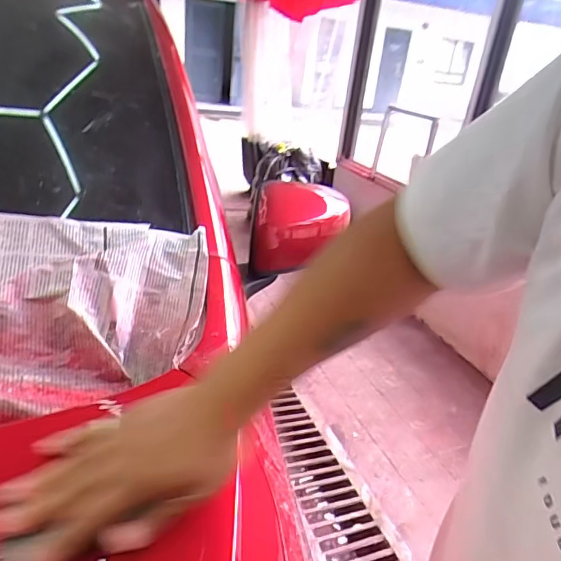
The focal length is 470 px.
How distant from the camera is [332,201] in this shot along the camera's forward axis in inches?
36.91

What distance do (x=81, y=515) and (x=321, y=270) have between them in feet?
0.84

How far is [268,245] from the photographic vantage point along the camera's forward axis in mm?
836

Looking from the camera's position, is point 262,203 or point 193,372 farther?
point 262,203

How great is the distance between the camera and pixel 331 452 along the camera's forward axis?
70.59 inches

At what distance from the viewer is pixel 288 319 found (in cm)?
38.5

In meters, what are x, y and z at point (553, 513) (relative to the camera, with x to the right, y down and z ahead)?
(0.133, 0.114, 0.229)

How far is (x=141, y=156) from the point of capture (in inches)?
27.24

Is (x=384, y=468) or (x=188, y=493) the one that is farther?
(x=384, y=468)

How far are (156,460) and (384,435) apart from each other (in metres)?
1.77

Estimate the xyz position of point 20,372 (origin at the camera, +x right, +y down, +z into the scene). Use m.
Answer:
(-0.262, 0.092, 0.472)

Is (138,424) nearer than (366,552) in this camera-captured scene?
Yes

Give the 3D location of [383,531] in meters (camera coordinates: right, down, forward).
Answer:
(0.332, 0.813, 1.514)

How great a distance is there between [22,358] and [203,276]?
0.716 ft

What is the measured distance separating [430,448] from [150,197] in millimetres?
1734

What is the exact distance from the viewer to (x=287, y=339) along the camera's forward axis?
38.0 cm

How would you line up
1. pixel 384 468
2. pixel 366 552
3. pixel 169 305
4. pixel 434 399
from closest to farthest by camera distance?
pixel 169 305, pixel 366 552, pixel 384 468, pixel 434 399

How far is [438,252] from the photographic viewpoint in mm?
349

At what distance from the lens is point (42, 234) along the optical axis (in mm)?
566

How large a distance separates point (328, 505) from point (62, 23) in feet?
5.46

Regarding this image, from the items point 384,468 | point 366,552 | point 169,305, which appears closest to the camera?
point 169,305

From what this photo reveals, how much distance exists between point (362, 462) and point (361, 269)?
1.57 m

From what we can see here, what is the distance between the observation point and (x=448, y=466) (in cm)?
185.6
